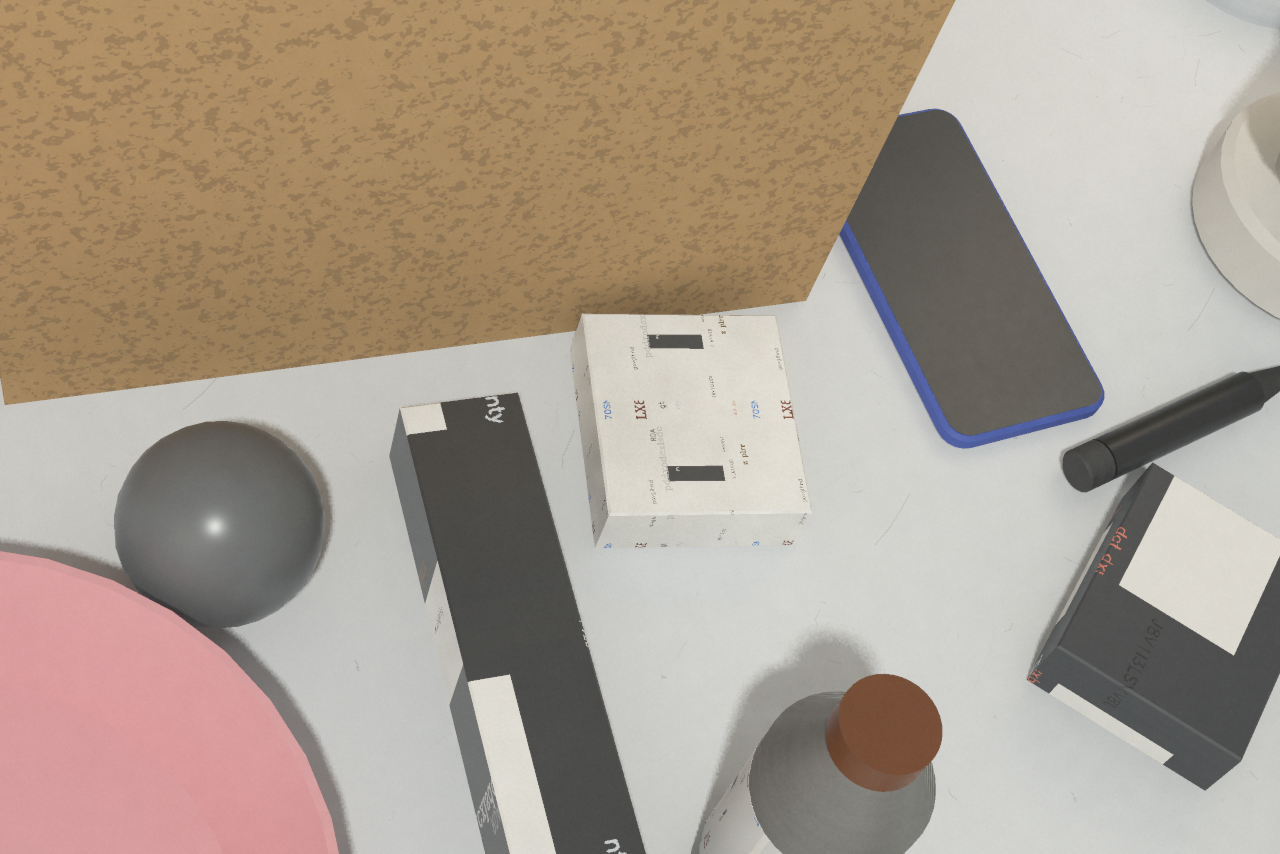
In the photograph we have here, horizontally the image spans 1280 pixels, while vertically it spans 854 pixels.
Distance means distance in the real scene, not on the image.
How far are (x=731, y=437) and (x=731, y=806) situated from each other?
15.3 cm

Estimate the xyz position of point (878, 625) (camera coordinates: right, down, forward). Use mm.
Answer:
(85, 71, 750)

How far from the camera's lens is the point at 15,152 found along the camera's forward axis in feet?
1.988

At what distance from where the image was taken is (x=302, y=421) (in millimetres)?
743

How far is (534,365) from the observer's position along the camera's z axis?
30.50 inches

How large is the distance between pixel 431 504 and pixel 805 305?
0.192m

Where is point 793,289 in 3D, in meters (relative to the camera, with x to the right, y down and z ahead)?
(0.059, -0.053, 0.805)

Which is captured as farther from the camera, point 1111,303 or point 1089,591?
point 1111,303

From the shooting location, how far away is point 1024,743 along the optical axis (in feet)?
2.422

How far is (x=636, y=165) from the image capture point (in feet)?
2.300

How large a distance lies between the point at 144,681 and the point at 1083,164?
449 millimetres

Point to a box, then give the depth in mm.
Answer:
[1172, 629], 739 mm

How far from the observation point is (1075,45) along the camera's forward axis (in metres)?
0.916

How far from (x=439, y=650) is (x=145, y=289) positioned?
0.501ft

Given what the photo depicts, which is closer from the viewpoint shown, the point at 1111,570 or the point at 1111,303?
the point at 1111,570

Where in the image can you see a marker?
(1169,428)

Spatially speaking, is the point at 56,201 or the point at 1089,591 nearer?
the point at 56,201

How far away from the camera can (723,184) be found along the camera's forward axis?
2.382ft

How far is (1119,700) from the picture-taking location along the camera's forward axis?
0.730 metres
